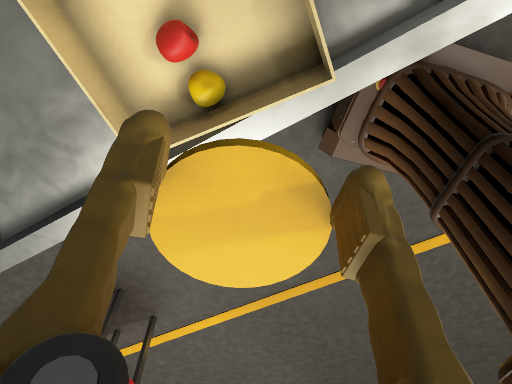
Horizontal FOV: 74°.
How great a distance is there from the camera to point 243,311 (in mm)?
1976

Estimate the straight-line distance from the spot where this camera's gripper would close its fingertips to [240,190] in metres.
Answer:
0.01

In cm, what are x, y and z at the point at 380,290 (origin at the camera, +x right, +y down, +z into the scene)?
(3.6, 2.8, 9.8)

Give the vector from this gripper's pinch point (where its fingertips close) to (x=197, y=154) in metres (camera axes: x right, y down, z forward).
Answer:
(-0.022, -0.006, -0.008)

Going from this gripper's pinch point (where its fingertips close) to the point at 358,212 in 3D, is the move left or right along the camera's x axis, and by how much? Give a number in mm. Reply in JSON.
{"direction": "right", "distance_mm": 34}

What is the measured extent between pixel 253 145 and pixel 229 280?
75 millimetres

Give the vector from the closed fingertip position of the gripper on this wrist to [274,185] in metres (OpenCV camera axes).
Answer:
(0.007, 0.005, 0.000)

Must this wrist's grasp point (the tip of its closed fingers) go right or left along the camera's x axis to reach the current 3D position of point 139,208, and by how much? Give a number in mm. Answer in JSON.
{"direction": "left", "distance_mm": 34}

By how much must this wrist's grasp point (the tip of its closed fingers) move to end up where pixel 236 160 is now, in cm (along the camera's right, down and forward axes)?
(-0.8, -0.4, -0.6)

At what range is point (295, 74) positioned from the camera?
36.2 centimetres

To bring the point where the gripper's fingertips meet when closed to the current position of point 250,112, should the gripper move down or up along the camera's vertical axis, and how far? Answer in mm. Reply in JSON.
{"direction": "up", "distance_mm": 69}

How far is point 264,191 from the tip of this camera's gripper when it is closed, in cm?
0.8

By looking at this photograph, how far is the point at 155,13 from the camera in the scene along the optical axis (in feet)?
1.08

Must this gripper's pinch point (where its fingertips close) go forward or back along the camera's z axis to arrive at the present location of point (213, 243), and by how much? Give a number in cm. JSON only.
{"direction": "forward", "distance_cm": 1.9}

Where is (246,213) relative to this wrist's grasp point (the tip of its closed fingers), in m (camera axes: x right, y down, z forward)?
(-0.004, 0.017, 0.008)

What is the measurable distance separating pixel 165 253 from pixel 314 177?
77 mm

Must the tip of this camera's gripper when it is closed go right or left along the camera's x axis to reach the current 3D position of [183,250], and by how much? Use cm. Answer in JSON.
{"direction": "left", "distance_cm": 3.4}

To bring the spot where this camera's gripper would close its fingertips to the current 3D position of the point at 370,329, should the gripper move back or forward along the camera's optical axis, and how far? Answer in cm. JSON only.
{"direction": "back", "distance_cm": 4.0}

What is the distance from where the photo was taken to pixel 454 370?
7.4 cm

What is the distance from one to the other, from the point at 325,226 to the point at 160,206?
0.07 m
